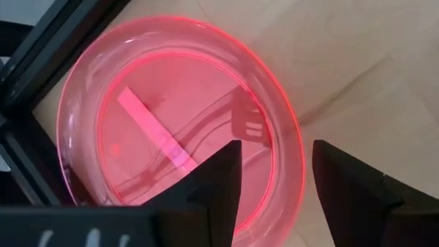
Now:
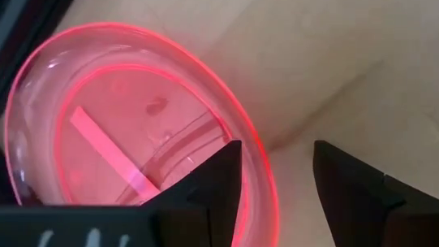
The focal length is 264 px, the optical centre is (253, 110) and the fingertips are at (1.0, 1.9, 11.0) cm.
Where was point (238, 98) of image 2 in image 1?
[274, 80]
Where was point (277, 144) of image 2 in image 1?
[304, 120]
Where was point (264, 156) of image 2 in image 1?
[297, 127]
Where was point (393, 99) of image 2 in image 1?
[396, 87]
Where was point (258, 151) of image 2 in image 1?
[291, 124]
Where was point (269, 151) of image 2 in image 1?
[298, 126]
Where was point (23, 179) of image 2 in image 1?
[70, 146]
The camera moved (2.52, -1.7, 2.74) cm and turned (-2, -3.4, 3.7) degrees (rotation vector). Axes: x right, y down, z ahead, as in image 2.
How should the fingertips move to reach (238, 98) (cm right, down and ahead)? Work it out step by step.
Same point in image 1: (274, 80)
Lens distortion: small
Corrected for the turn = (274, 80) rotated by (2, 3.4, -3.7) degrees = (288, 69)
Disparity in x = 288 - 238 = 50 px
Pixels from centre = 288 - 253 = 35 px
Depth = (focal length × move right - pixels from centre × move ahead) / disparity = (264 × 2.52 - 35 × 2.74) / 50 = (665.28 - 95.9) / 50 = 569.38 / 50 = 11.4 cm
Right of the camera = (x - centre x) × depth / focal length = (238 - 253) × 11.4 / 264 = -0.6 cm
Down from the camera = (y - centre y) × depth / focal length = (98 - 110) × 11.4 / 264 = -0.5 cm
Offset = (right, down, depth) - fingertips = (-0.6, -0.5, 11.4) - (1.0, 1.9, 11.0) = (-1.6, -2.4, 0.4) cm
Is that point where the fingertips would close? no
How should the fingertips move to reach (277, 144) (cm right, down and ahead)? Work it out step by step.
Same point in image 1: (304, 120)
Lens distortion: small
Corrected for the turn = (304, 120) rotated by (2, 3.4, -3.7) degrees = (321, 107)
Disparity in x = 321 - 277 = 44 px
Pixels from centre = 321 - 253 = 68 px
Depth = (focal length × move right - pixels from centre × move ahead) / disparity = (264 × 2.52 - 68 × 2.74) / 44 = (665.28 - 186.32) / 44 = 478.96 / 44 = 10.9 cm
Right of the camera = (x - centre x) × depth / focal length = (277 - 253) × 10.9 / 264 = 1.0 cm
Down from the camera = (y - centre y) × depth / focal length = (144 - 110) × 10.9 / 264 = 1.4 cm
Offset = (right, down, depth) - fingertips = (1.0, 1.4, 10.9) - (1.0, 1.9, 11.0) = (0.0, -0.5, -0.1) cm
Is that point where the fingertips would close? yes
